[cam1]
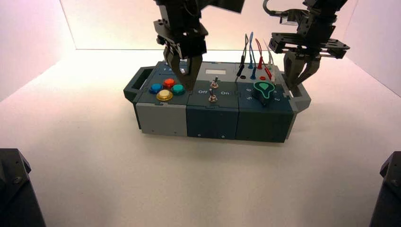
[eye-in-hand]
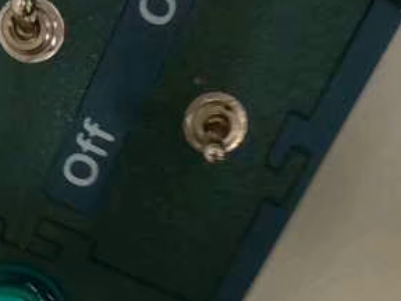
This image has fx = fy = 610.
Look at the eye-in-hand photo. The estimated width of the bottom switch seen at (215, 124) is 0.018 m.
